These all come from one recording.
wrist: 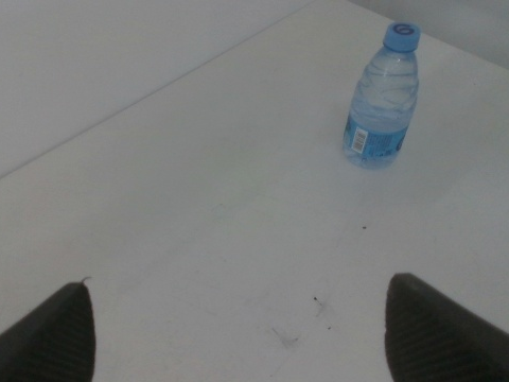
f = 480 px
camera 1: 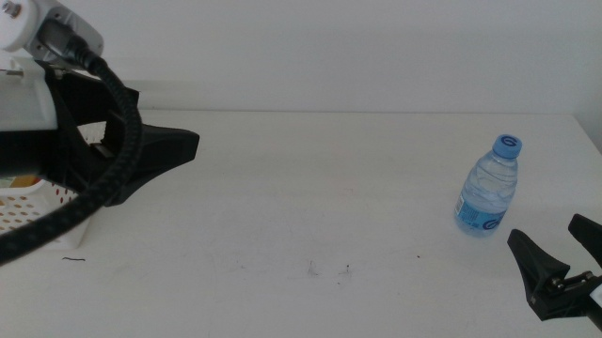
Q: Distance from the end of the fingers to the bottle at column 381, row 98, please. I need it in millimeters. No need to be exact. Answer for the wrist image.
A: 421 millimetres
